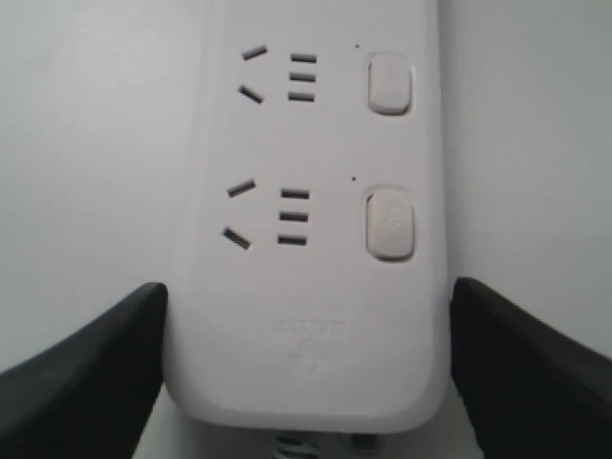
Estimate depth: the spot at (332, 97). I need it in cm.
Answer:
12.9
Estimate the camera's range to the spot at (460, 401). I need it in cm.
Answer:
13.7
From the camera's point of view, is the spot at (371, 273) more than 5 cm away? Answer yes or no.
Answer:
yes
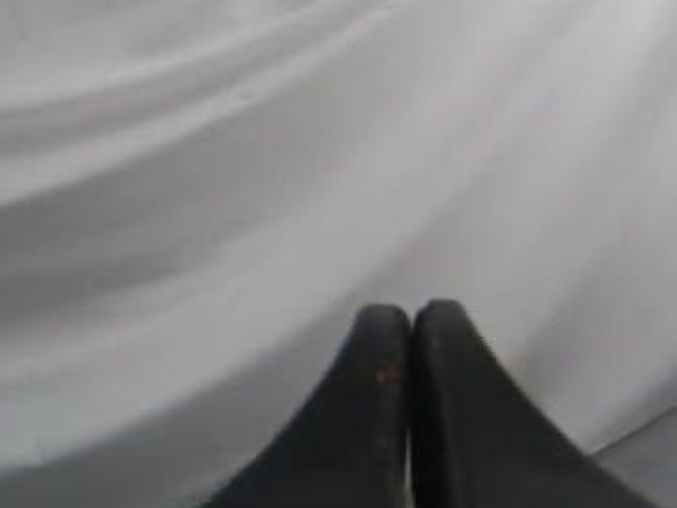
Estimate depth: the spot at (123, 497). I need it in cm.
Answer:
128.3
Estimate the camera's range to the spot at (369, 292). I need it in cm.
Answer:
117.9
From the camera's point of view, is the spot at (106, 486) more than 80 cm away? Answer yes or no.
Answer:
yes
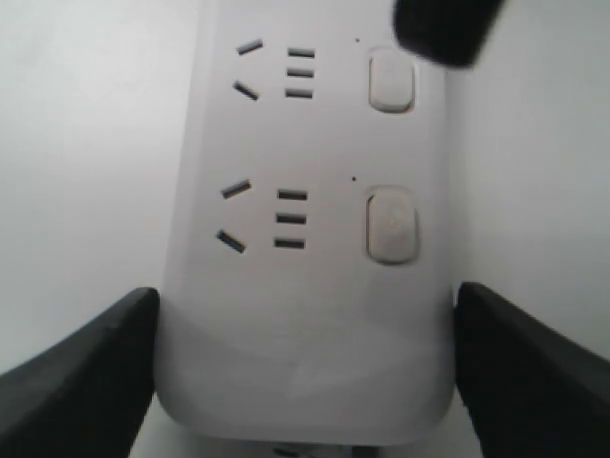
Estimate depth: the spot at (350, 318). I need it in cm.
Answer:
9.8
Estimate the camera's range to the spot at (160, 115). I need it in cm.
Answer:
15.6
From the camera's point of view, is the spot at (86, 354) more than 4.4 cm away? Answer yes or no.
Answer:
yes
